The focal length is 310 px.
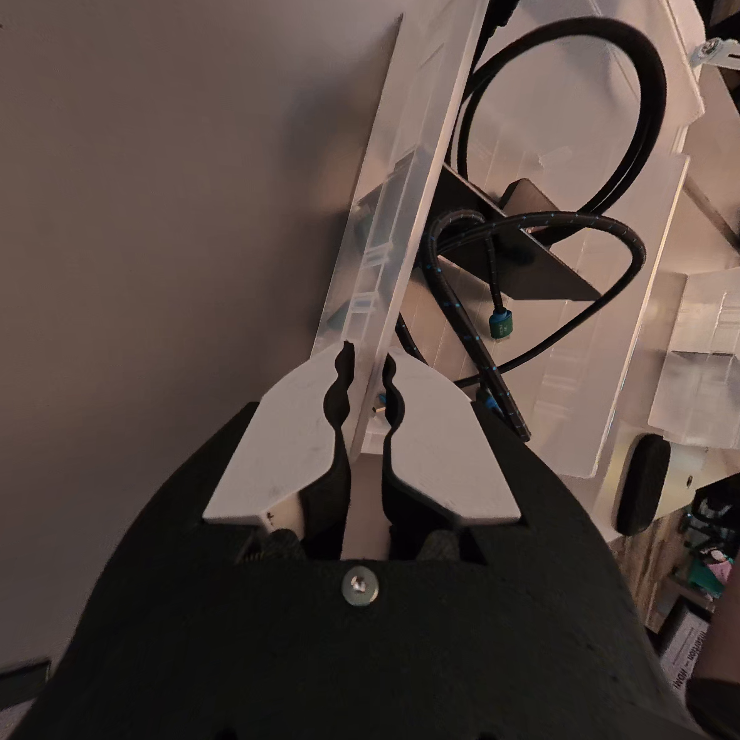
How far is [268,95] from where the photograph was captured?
17.1 centimetres

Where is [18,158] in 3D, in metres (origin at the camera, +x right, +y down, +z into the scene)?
(-0.146, -0.088, 0.129)

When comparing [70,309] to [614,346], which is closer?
[70,309]

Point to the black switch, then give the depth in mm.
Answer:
[532, 264], 203 mm

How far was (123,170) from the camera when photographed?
0.479 ft

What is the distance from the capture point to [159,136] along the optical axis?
0.494 ft

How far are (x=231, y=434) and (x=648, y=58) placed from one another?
22.4cm

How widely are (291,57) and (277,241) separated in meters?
0.10

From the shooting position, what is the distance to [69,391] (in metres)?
0.15

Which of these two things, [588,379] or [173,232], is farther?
[588,379]

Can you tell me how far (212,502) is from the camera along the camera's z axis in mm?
67

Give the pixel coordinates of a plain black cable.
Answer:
[653,93]

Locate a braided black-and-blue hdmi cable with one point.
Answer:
(464, 316)

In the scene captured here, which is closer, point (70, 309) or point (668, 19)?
point (70, 309)

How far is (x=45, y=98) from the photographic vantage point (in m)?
0.13

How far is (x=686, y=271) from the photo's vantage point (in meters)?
0.53

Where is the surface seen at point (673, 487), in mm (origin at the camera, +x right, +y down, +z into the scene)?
(665, 258, 682)

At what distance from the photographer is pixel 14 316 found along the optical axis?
0.14 meters

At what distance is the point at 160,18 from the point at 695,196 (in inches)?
28.17

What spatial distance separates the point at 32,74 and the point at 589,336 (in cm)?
34.7
